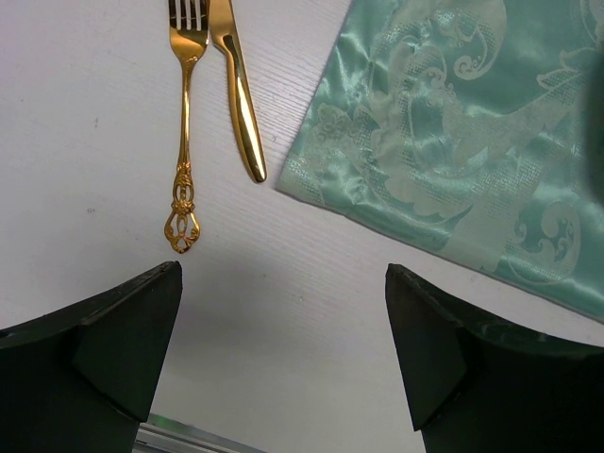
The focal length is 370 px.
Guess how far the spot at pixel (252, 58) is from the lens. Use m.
0.265 metres

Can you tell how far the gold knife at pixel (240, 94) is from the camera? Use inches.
10.4 inches

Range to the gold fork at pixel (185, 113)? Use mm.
265 millimetres

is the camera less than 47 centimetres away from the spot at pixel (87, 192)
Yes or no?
yes

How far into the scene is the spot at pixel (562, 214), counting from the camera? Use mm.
298 millimetres

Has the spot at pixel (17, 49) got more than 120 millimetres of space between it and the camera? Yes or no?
yes

